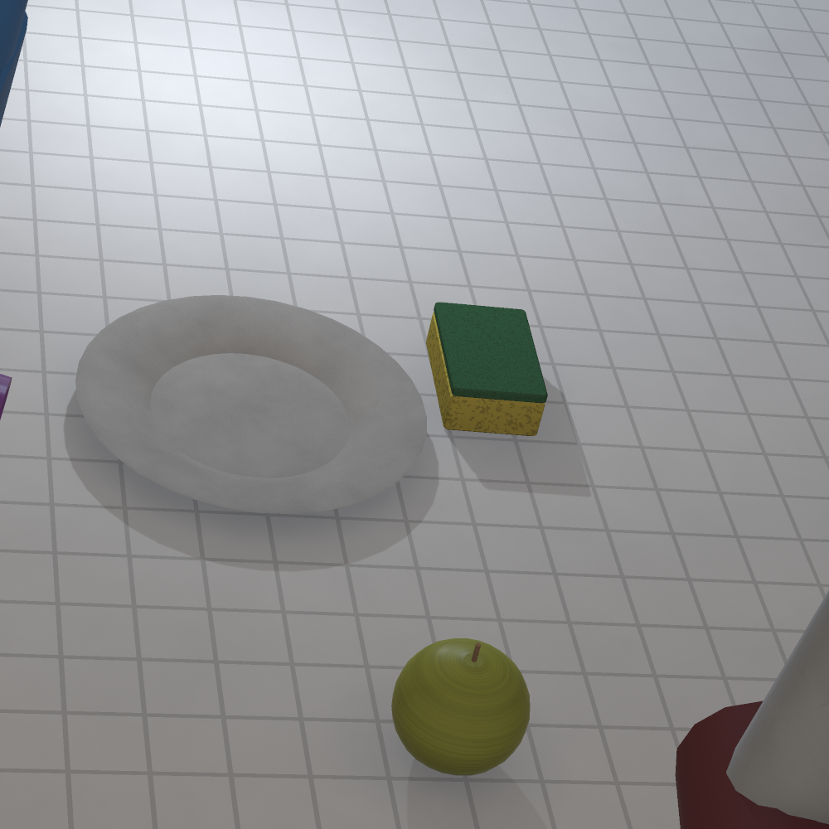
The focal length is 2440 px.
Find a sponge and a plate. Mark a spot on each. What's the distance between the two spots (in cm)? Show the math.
Sponge: at (486, 370), depth ≈ 139.5 cm
Plate: at (251, 404), depth ≈ 137.2 cm
Difference in the image plane ≈ 13.4 cm
Depth difference = 139.5 - 137.2 = 2.3 cm
Distance = √(difference in the image plane² + depth difference²) = √(13.4² + 2.3²) = 13.6 cm
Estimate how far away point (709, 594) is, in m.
1.322
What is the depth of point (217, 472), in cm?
131.6
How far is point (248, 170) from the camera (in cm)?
157.6
